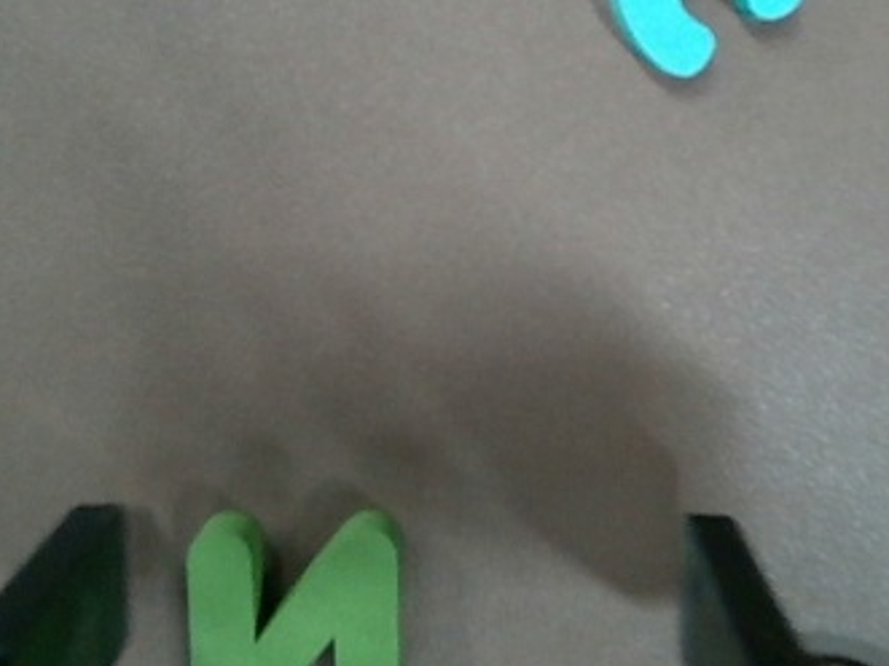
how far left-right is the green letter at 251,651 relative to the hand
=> From here, 2.1 centimetres left.
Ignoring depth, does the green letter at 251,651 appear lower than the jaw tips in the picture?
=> Yes.
